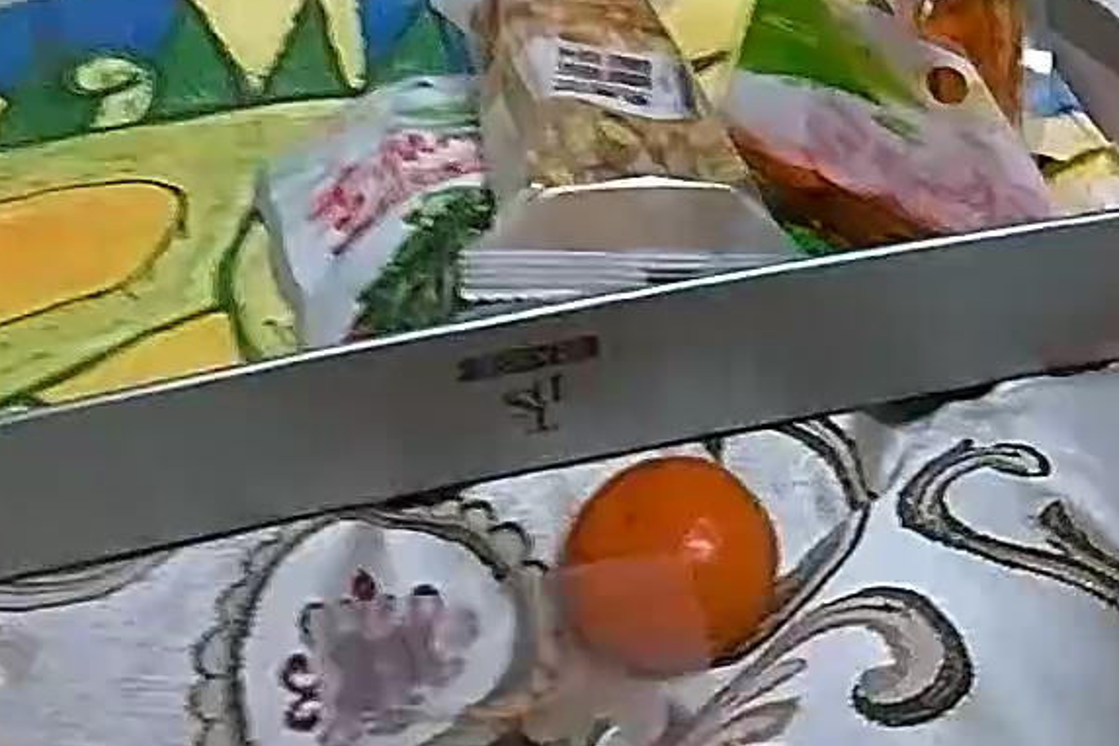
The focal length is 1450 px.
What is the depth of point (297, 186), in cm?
34.6
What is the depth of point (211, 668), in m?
0.239
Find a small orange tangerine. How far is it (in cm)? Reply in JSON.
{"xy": [670, 547], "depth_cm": 21.9}
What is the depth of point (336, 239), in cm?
31.5
